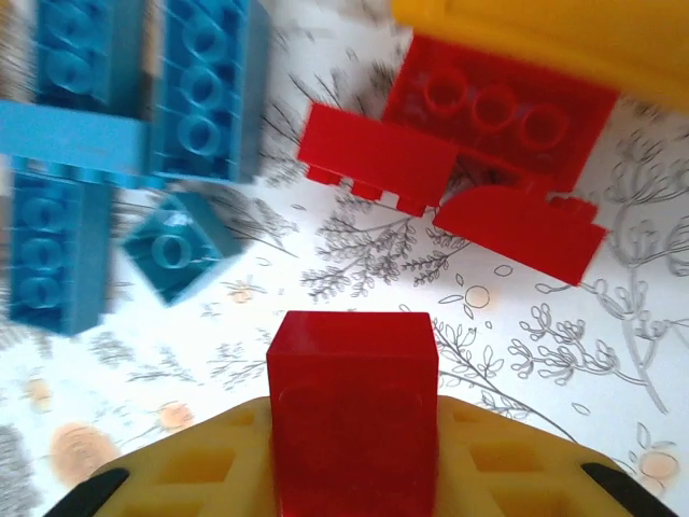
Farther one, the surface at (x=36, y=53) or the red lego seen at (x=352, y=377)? The surface at (x=36, y=53).
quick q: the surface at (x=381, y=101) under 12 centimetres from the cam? No.
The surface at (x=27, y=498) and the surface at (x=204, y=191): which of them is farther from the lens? The surface at (x=27, y=498).
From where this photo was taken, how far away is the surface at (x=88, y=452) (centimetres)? 20 centimetres.
